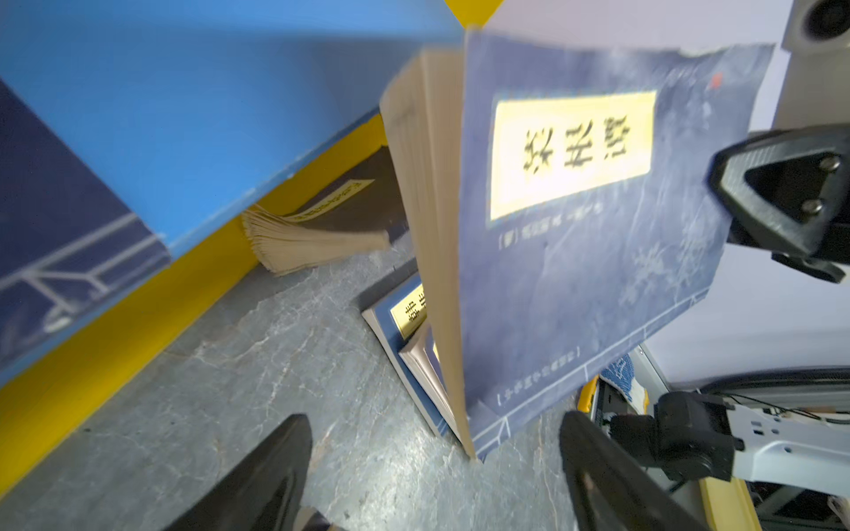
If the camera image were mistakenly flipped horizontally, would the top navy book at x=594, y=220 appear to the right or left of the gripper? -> Left
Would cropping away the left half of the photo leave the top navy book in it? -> Yes
